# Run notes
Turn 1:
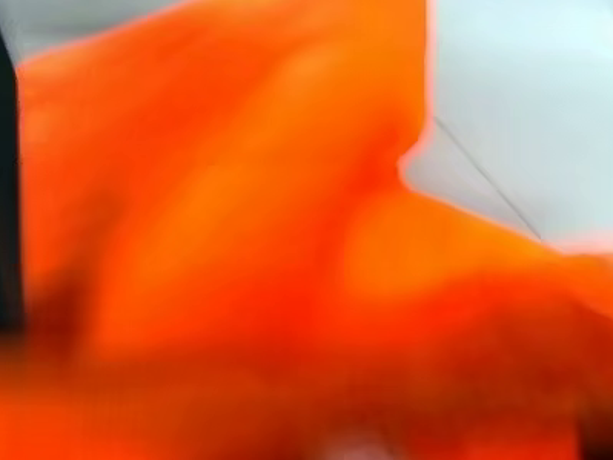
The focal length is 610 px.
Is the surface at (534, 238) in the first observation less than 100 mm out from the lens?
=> no
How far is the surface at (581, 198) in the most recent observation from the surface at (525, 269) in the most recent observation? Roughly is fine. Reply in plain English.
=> Just about 89 mm.
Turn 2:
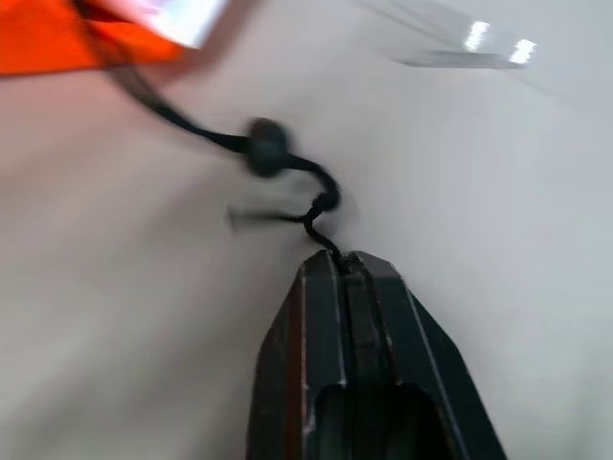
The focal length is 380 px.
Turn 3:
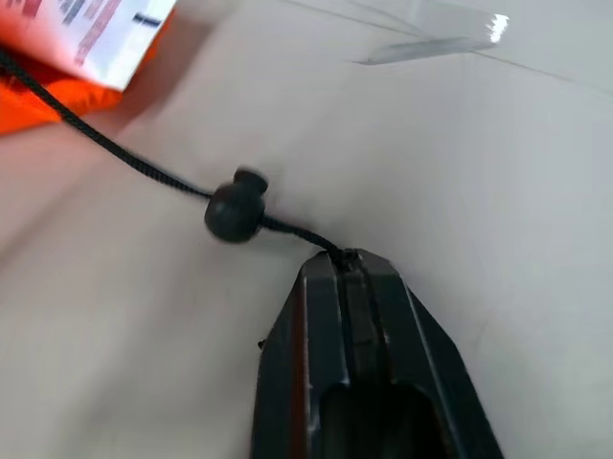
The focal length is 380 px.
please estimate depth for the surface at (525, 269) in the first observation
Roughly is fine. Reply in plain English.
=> About 147 mm from the camera.
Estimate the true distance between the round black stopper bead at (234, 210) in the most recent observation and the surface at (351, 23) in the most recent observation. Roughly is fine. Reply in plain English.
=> That's roughly 111 mm.
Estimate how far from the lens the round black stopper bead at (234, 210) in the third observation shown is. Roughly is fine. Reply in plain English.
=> That's 91 mm.
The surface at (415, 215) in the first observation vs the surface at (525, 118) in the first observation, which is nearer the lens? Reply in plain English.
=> The surface at (415, 215) in the first observation is closest.
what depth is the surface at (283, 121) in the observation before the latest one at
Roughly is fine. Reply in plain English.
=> The surface at (283, 121) in the observation before the latest one sits about 119 mm away.
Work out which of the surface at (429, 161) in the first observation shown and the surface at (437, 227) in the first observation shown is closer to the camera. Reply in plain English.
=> The nearer one is the surface at (437, 227) in the first observation shown.
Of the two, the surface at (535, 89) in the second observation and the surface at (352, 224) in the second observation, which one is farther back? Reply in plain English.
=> Probably the surface at (535, 89) in the second observation.
